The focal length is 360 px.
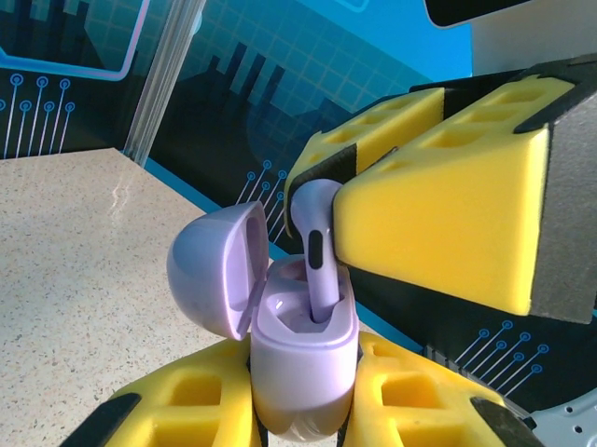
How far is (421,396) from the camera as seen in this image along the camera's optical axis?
0.221 ft

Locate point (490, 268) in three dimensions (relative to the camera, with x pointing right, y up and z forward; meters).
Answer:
(0.036, -0.008, 0.067)

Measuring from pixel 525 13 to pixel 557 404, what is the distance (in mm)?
787

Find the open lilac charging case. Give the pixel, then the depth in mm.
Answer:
[300,352], 59 mm

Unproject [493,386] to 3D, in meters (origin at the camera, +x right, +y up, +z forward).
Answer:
(0.373, -0.312, 0.686)

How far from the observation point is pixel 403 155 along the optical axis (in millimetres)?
73

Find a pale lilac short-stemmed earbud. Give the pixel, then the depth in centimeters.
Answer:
[316, 237], 7.1 centimeters

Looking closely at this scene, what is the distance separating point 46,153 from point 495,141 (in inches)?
28.52

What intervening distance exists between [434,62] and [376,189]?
0.61 m

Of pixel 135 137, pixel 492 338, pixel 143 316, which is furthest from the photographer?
pixel 135 137

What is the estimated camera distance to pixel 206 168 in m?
0.77

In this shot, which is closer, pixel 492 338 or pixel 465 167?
pixel 465 167

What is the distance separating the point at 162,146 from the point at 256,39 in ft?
1.00

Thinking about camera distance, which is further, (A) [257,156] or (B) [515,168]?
(A) [257,156]

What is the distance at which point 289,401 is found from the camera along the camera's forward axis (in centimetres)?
6.2

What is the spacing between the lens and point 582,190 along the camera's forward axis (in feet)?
0.22

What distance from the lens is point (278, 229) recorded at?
750 millimetres

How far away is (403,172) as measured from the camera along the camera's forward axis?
6.6cm

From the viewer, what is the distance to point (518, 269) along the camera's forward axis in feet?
0.22
